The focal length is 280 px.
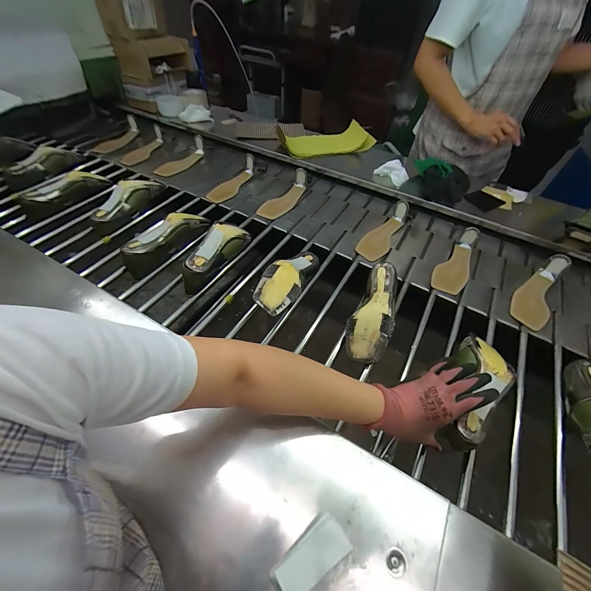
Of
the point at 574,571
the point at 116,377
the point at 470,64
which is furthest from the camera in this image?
the point at 470,64

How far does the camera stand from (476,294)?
2.129 feet

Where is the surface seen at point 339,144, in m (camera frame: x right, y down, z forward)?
(0.150, -0.514, 0.961)

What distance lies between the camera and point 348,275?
26.44 inches

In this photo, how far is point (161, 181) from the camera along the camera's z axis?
34.55 inches

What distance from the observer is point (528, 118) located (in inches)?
37.99

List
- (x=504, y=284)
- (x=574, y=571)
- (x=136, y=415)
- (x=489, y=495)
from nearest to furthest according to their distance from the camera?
(x=136, y=415) → (x=574, y=571) → (x=489, y=495) → (x=504, y=284)

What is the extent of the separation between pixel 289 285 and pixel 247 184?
1.635 feet

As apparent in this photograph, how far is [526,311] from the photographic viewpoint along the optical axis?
2.024 feet

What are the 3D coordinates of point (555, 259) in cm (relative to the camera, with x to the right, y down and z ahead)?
(60.3, -8.2, 65.4)

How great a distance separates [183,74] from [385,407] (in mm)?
1295

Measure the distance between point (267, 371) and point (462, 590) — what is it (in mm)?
326

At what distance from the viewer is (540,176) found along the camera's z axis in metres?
1.293

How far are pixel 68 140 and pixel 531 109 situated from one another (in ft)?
5.216

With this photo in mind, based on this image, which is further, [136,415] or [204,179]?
[204,179]

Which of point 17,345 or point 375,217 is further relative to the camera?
point 375,217

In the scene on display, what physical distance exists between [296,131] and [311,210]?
52.0 centimetres

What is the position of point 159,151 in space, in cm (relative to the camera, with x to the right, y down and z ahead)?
(-47.4, -50.4, 98.5)

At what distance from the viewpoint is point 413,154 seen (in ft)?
3.332

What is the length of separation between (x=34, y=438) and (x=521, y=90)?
1218mm

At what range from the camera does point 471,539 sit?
0.346m

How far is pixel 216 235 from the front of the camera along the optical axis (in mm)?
632

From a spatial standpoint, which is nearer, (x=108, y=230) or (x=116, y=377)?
(x=116, y=377)
